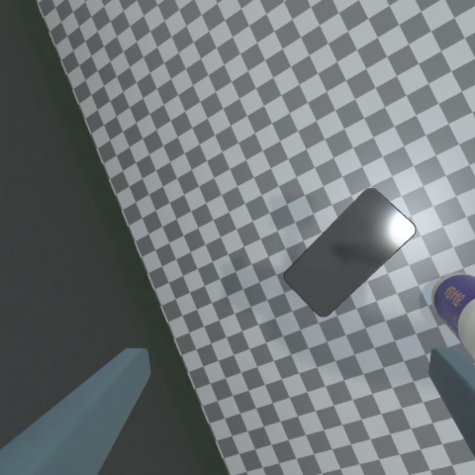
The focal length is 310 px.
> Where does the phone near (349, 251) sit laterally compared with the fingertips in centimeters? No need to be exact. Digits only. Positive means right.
+8
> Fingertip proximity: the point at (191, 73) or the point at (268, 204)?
point at (268, 204)
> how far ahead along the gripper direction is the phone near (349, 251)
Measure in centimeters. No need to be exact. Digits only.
27
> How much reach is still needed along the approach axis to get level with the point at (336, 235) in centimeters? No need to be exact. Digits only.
28
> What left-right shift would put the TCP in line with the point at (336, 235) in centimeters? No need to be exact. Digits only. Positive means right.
+6
